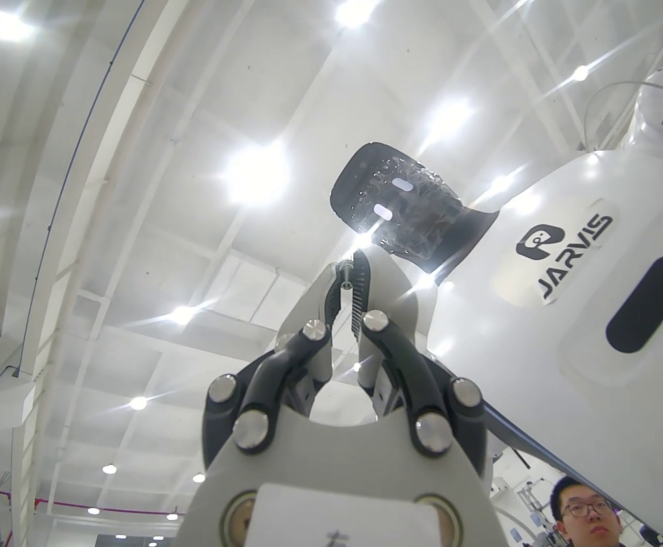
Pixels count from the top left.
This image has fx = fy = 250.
depth order the point at x=297, y=19 vs the point at x=82, y=217 - farther = point at x=82, y=217
the point at x=543, y=71 z distance from camera (metres) = 3.20
camera depth of the point at x=588, y=269 (metres) = 0.16
the point at x=166, y=411–the point at x=82, y=217 distance (metres) = 4.37
the point at x=119, y=321 ↔ the point at x=543, y=71 distance (metres) = 8.39
the point at x=332, y=98 → the point at x=297, y=19 length (metres) = 1.01
the point at x=166, y=411 vs the point at x=332, y=98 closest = point at x=332, y=98
